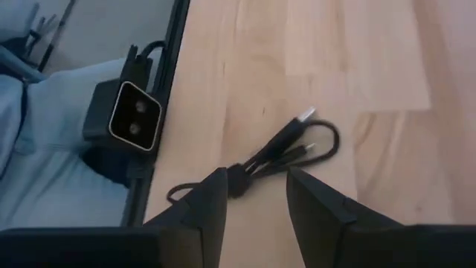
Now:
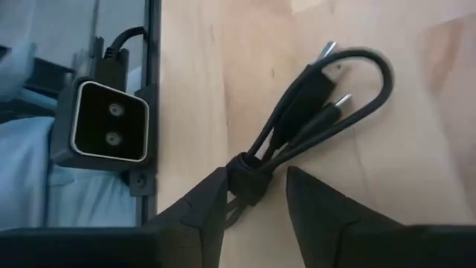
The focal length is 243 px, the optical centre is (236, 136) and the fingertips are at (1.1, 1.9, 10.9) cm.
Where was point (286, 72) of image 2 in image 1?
[273, 113]
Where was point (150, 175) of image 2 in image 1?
[150, 163]
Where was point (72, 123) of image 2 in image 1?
[112, 111]
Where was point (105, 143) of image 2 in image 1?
[128, 131]
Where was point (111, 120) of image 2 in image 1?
[135, 114]
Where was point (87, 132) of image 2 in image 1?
[119, 120]
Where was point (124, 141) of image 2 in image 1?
[140, 132]
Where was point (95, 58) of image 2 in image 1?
[130, 61]
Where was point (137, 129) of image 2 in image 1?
[151, 125]
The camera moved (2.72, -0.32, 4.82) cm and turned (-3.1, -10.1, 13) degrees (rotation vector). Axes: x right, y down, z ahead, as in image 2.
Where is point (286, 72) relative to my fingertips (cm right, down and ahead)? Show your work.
In image 1: (273, 113)
Lens distortion: small
With the camera's turn undone = (273, 113) rotated by (3.1, 10.1, -13) degrees = (311, 85)
Parallax in x = 311 - 286 = 25 px
Pixels from centre = 311 - 236 = 75 px
Depth = (focal length * move right - pixels from centre * move ahead) / parallax = (243 * 2.72 - 75 * 4.82) / 25 = (660.96 - 361.5) / 25 = 299.46 / 25 = 12.0 cm
Right of the camera = (x - centre x) * depth / focal length = (286 - 236) * 12.0 / 243 = 2.5 cm
Down from the camera = (y - centre y) * depth / focal length = (72 - 136) * 12.0 / 243 = -3.2 cm
Offset = (right, down, depth) - fingertips = (2.5, -3.2, 12.0) - (1.1, 1.9, 10.9) = (1.4, -5.1, 1.1) cm
Would the fingertips close on that exact spot? no
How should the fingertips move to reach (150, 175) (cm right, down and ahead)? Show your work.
In image 1: (150, 163)
Lens distortion: small
With the camera's turn undone = (150, 163) rotated by (3.1, 10.1, -13) degrees = (202, 162)
Parallax in x = 202 - 150 = 52 px
Pixels from centre = 202 - 236 = -34 px
Depth = (focal length * move right - pixels from centre * move ahead) / parallax = (243 * 2.72 - (-34) * 4.82) / 52 = (660.96 - (-163.88)) / 52 = 824.84 / 52 = 15.9 cm
Right of the camera = (x - centre x) * depth / focal length = (150 - 236) * 15.9 / 243 = -5.6 cm
Down from the camera = (y - centre y) * depth / focal length = (175 - 136) * 15.9 / 243 = 2.6 cm
Offset = (right, down, depth) - fingertips = (-5.6, 2.6, 15.9) - (1.1, 1.9, 10.9) = (-6.7, 0.7, 5.0) cm
Would the fingertips close on that exact spot? no
